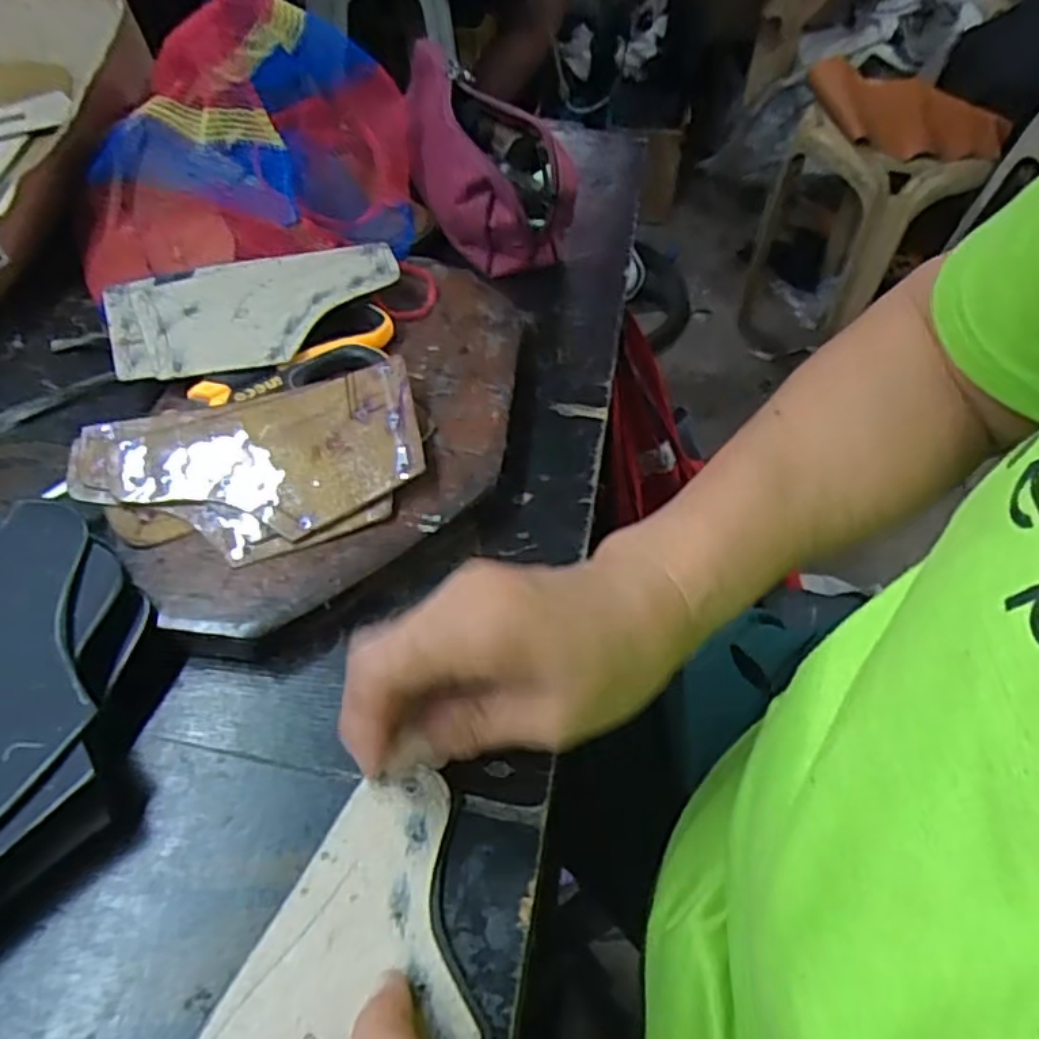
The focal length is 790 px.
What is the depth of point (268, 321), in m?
0.414
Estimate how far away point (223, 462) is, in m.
0.354
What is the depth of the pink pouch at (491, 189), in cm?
51.6
